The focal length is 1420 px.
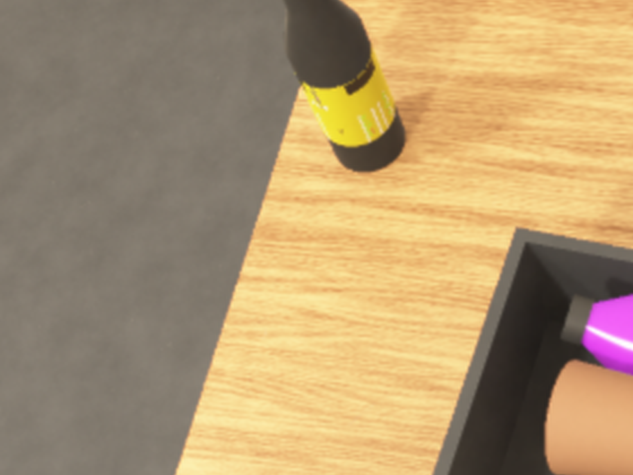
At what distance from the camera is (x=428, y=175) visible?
111.1cm

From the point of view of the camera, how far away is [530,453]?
971 mm

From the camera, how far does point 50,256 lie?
2233 millimetres

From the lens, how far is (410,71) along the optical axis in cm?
116.6

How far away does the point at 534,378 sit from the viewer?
0.998 m

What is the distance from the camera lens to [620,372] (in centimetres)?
86.3

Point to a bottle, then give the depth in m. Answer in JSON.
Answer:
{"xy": [335, 62], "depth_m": 1.009}

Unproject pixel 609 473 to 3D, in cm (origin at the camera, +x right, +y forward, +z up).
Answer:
(17.3, 82.6, -14.0)

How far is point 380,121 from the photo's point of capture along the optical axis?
108.2 centimetres

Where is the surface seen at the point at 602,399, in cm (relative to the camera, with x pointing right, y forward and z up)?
(16.8, 82.0, -9.5)

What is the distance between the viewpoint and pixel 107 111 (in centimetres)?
234.6
